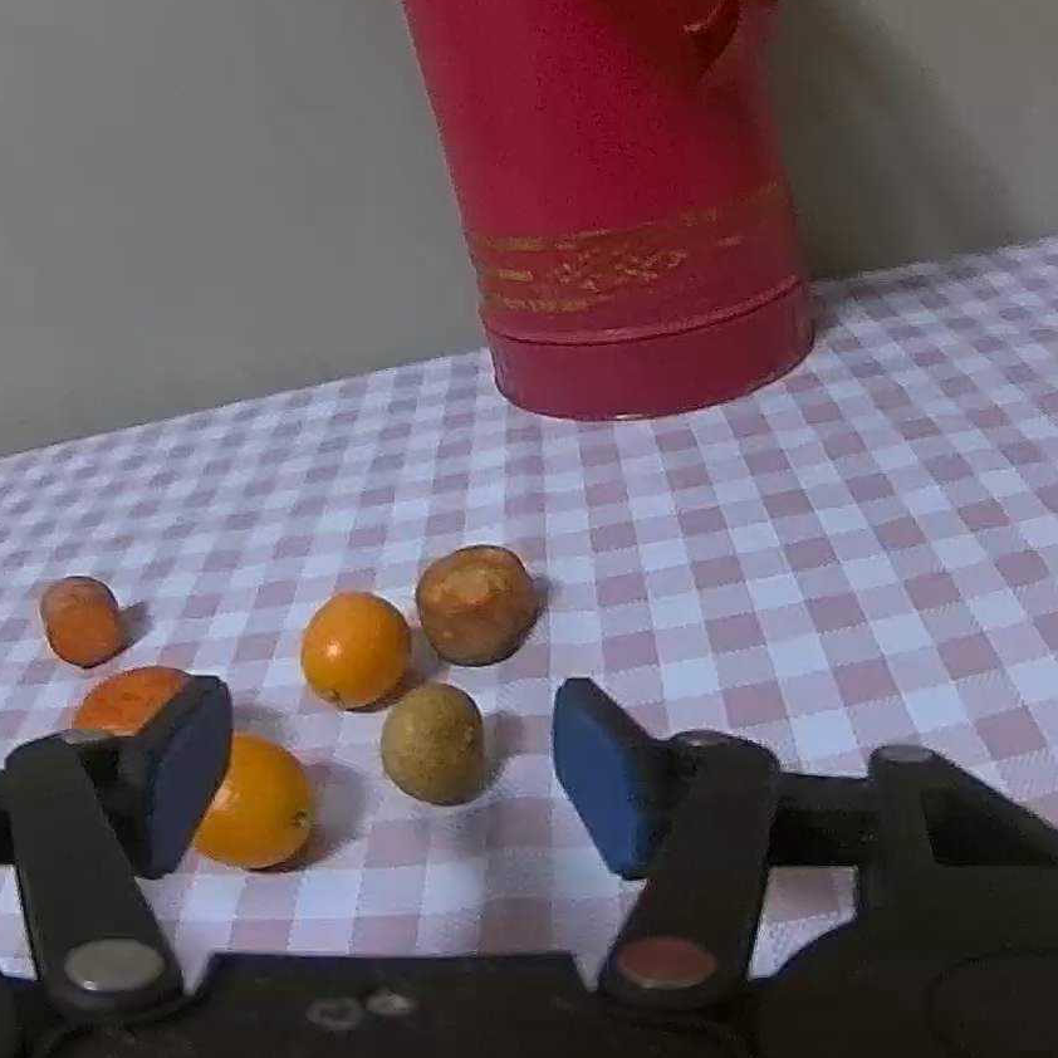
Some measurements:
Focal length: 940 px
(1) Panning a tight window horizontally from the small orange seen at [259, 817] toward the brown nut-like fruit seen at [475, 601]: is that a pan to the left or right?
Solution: right
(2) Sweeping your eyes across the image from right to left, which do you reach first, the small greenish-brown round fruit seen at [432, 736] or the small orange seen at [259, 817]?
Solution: the small greenish-brown round fruit
